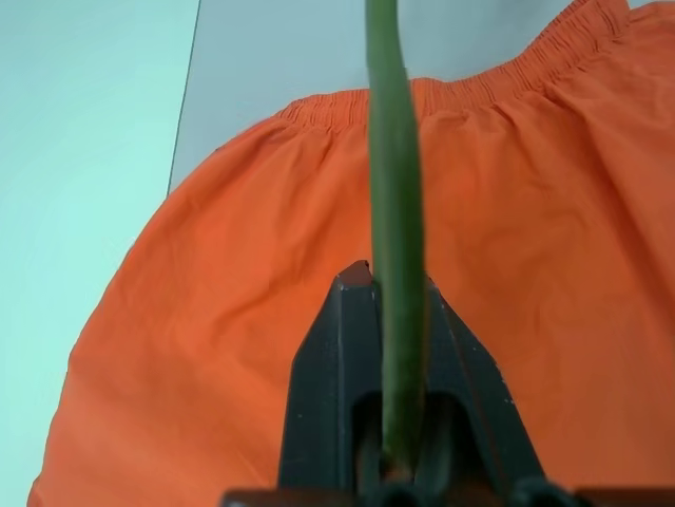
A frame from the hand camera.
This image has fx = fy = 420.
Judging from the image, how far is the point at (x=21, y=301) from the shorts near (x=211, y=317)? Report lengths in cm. roughly 20.5 centimetres
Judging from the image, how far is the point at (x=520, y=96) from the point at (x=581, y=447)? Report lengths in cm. roughly 18.1 centimetres
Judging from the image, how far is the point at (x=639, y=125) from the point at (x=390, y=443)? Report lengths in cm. roughly 21.3 centimetres
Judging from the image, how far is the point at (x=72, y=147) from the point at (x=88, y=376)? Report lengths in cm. roughly 24.8 centimetres
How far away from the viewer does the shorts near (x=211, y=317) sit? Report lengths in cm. roughly 25.9 centimetres
